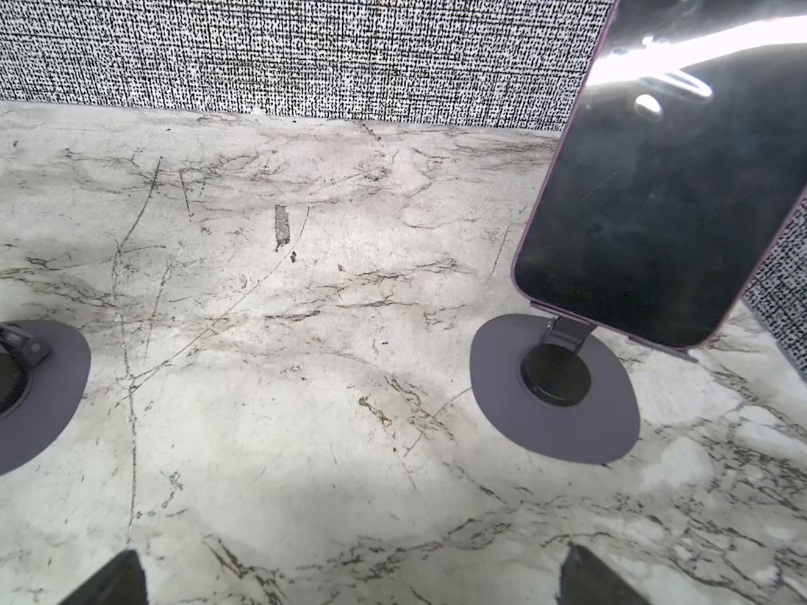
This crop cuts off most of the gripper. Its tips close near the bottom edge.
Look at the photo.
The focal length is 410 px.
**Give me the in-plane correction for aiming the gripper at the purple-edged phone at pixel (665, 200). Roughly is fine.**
Right 11 centimeters, up 7 centimeters.

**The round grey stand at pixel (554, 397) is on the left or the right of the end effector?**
Right.

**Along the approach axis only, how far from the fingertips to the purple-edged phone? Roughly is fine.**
8 centimeters.

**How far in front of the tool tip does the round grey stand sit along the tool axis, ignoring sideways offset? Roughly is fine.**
10 centimeters.

